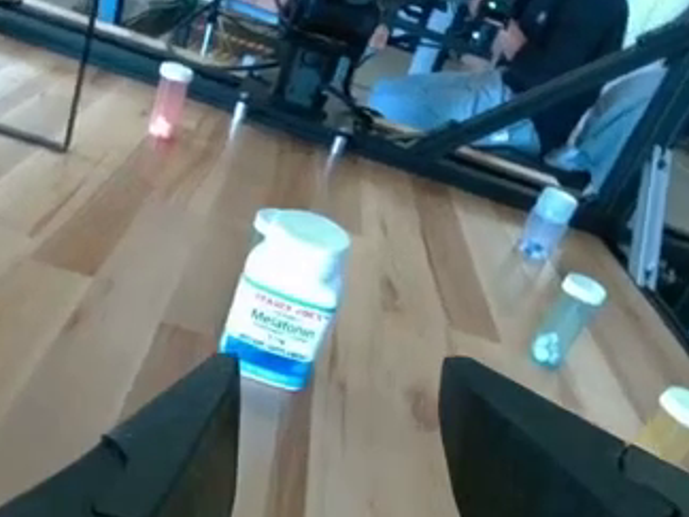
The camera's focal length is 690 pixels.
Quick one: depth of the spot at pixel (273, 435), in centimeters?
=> 32.5 centimeters
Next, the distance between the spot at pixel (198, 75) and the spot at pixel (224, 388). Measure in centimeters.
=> 69.5 centimeters
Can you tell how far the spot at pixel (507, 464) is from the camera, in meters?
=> 0.083 meters
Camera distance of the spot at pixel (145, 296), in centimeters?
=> 38.2 centimeters
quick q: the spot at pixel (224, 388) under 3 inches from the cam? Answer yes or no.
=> no
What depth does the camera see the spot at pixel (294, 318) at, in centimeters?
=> 33.4 centimeters
